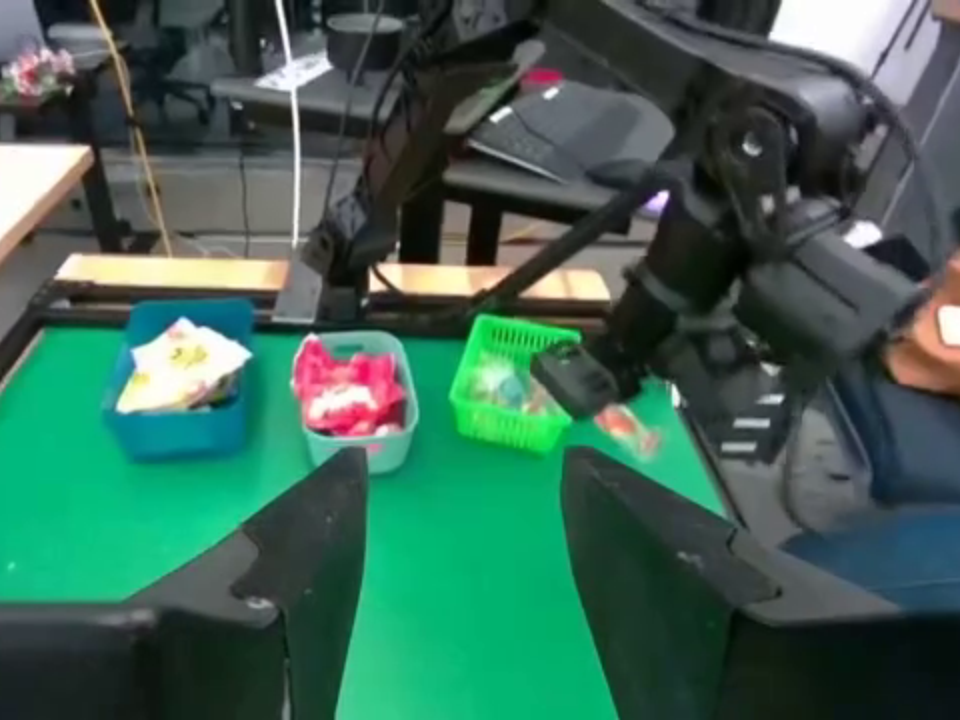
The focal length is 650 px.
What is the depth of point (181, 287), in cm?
82.1
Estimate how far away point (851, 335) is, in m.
0.32
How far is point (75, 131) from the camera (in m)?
1.87
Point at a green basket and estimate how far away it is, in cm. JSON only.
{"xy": [509, 339], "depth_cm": 69.9}
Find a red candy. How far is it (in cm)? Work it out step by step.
Position in the image: (349, 391)
Opposite edges: (293, 386), (399, 386)
Span in the image = 399 - 293 = 106 px
Real span ~ 10.1 cm
Distance = focal length * real span / span in the image = 650 * 10.1 / 106 = 61.9 cm
